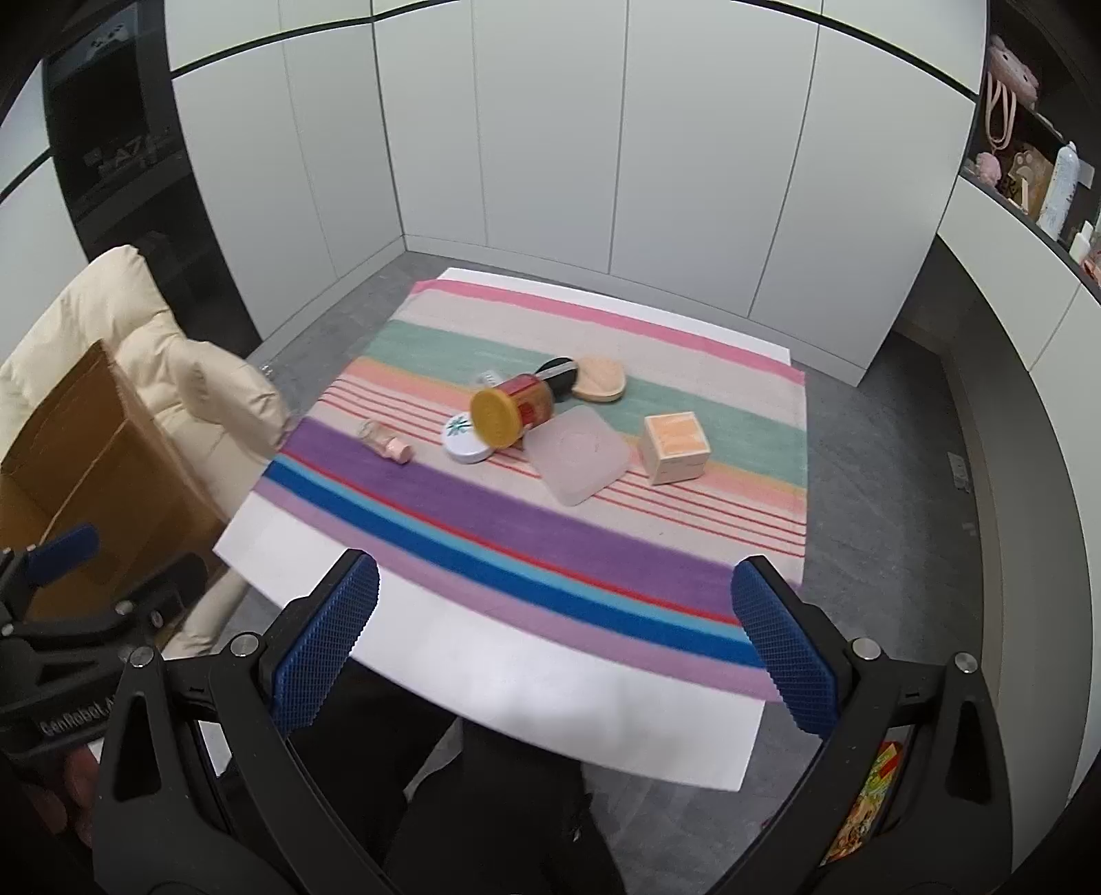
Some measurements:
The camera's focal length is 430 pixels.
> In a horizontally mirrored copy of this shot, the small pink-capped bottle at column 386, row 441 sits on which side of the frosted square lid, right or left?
right
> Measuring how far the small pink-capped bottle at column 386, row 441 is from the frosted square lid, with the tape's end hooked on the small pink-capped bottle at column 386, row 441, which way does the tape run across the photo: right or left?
right
